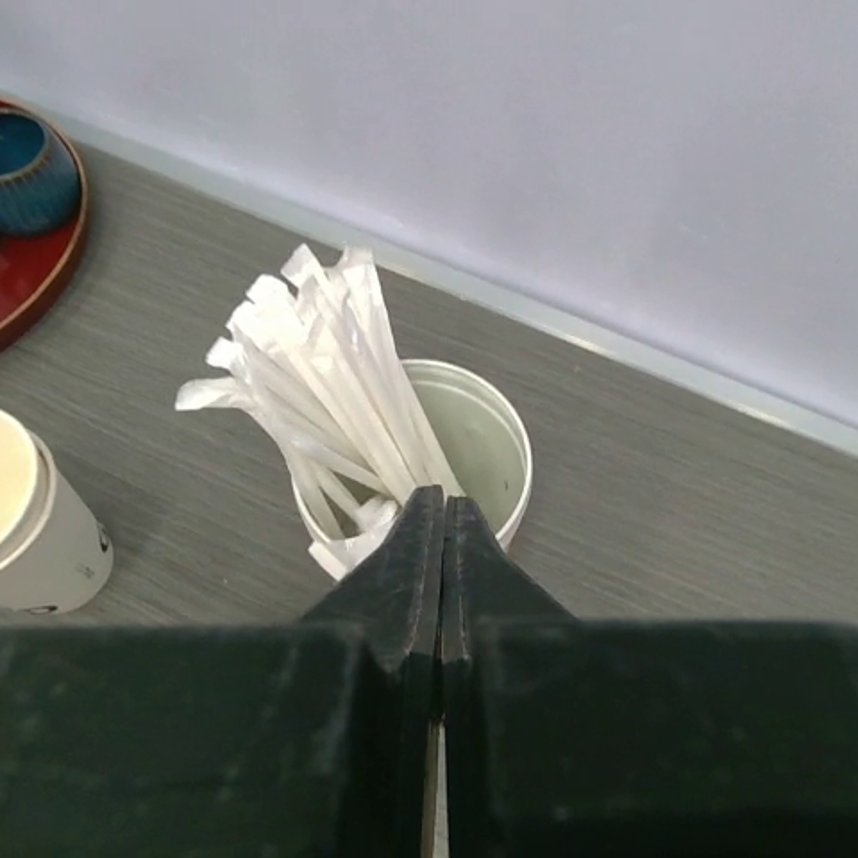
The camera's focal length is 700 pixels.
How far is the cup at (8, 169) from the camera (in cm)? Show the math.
Real span ≈ 9.4 cm
Edges: (4, 110), (13, 235)
Span in the image = √((13 - 4)² + (235 - 110)²) = 125 px
Depth = focal length × real span / span in the image = 700 × 9.4 / 125 = 52.6 cm
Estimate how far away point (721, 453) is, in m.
0.49
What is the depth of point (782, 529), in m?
0.46
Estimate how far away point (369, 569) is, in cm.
10.0
